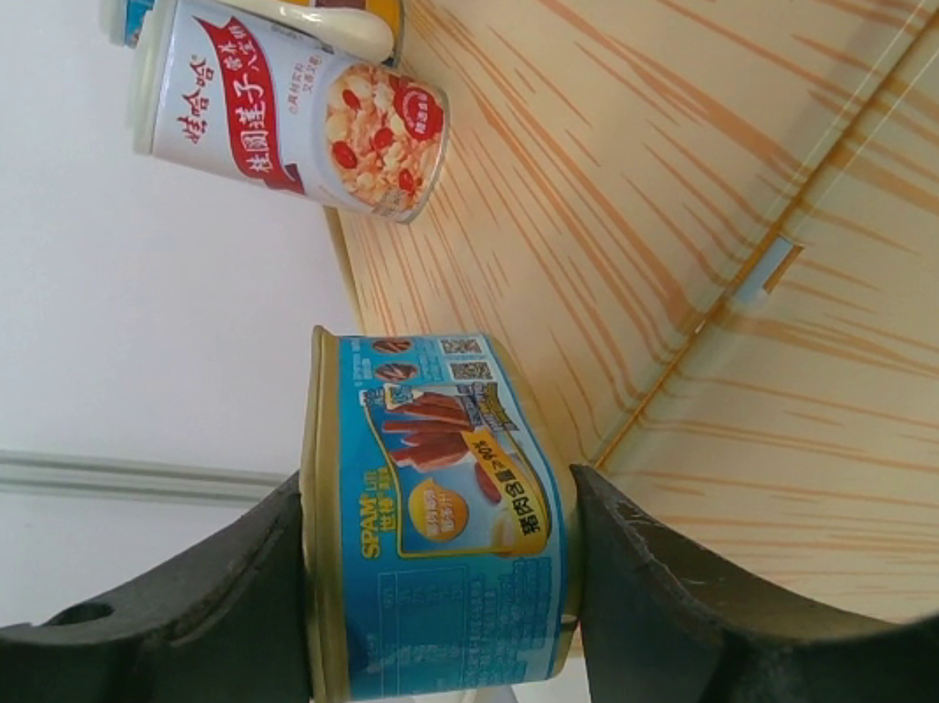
**How much jaw opening does the white-red can at (241, 97) require, in centimetres? No need to be exact.**
Around 6 centimetres

**What is the real-world size of the white-red can at (241, 97) at its longest, in centimetres? No need to be exact.**
Around 12 centimetres

**The white-red can at (241, 97) is how far from the camera, in centimetres? No need to be exact.**
Around 26 centimetres

